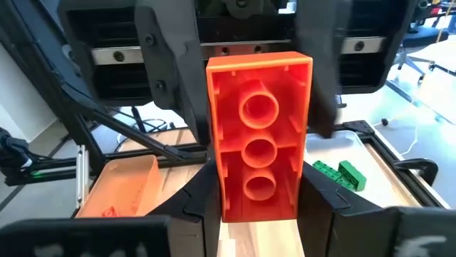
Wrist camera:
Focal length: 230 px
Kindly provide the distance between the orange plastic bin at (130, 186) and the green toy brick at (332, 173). Roughly 48.0 cm
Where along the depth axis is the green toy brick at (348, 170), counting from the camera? Roughly 49.7 cm
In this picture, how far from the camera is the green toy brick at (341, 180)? Roughly 49.1 cm
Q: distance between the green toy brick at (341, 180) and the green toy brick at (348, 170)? Roughly 2.7 cm
